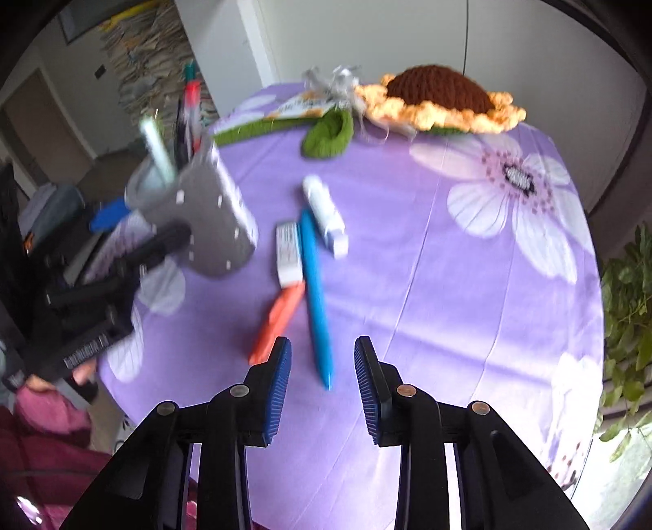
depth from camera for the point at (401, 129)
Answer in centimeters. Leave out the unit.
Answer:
22.9
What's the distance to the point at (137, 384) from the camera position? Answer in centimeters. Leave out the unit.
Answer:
15.8
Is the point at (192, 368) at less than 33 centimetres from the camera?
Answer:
yep
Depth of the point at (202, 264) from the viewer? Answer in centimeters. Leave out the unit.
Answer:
17.4
